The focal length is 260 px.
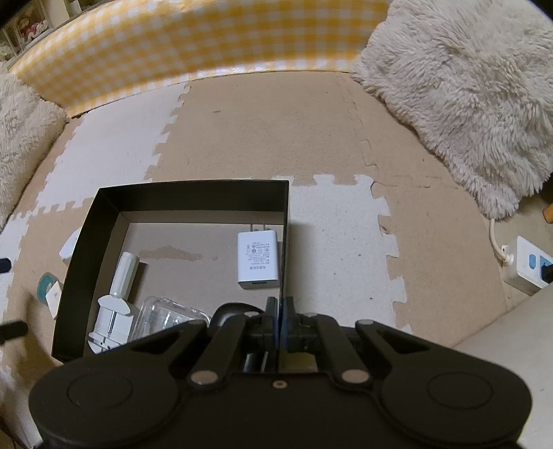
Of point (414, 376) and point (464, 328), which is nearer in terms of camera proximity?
point (414, 376)

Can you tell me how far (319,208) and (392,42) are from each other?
28.2 centimetres

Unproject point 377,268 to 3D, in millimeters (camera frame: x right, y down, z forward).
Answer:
(92, 29, 236)

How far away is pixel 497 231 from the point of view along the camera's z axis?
9.84 inches

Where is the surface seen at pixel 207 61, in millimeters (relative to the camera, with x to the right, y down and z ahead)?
(-143, -344, 395)

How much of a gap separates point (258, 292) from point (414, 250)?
16.4 centimetres

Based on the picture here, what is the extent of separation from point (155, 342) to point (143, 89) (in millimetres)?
567

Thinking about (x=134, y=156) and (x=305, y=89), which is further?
(x=305, y=89)

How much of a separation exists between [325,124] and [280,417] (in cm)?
35.8

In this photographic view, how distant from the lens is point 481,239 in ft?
0.798

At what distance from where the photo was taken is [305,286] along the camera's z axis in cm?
23.2

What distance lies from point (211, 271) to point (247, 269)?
0.152ft

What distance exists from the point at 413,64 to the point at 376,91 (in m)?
0.106

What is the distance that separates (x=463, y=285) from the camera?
0.221 metres

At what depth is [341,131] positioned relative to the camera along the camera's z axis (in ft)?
1.069

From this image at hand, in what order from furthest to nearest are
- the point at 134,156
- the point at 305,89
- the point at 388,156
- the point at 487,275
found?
the point at 305,89, the point at 134,156, the point at 388,156, the point at 487,275

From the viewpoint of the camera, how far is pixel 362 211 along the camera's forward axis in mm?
266

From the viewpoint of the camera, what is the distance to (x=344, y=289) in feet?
0.751

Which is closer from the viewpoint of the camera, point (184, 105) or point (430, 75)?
point (430, 75)

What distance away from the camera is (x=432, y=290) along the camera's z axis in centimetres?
22.2

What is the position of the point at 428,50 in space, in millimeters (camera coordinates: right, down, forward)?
(185, -240, 220)

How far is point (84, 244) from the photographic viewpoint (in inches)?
7.72

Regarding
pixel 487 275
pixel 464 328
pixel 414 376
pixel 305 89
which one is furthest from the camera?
pixel 305 89
